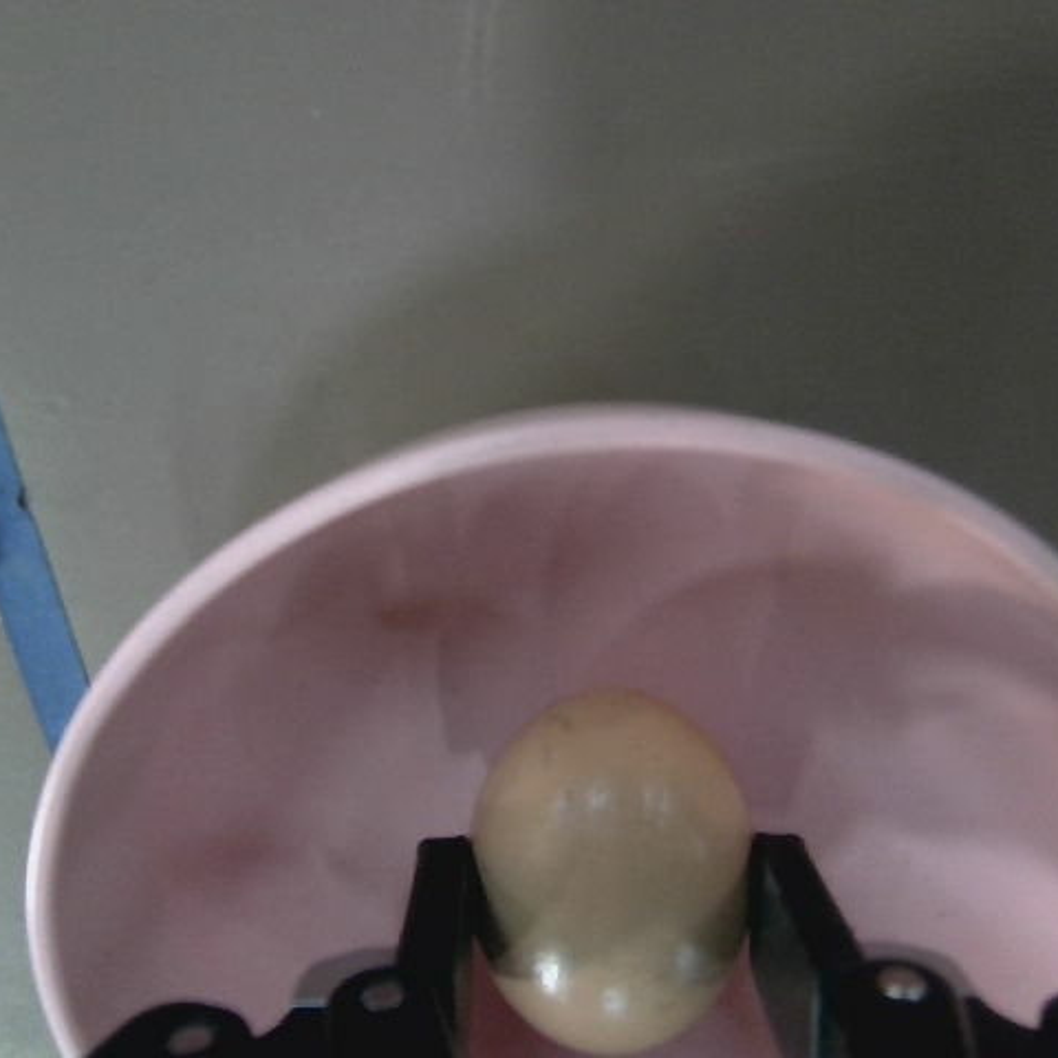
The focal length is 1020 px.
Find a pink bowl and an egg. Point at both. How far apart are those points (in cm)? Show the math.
Pink bowl: pixel (926, 704), depth ~ 14.3 cm
Egg: pixel (613, 827), depth ~ 14.2 cm
Offset across the image ~ 4.7 cm
Depth offset = 14.3 - 14.2 = 0.1 cm
Total distance = sqrt(offset across the image**2 + depth offset**2) = sqrt(4.7**2 + 0.1**2) = 4.7 cm
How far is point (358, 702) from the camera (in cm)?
15.6
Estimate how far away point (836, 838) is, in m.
0.162
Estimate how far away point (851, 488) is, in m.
0.117
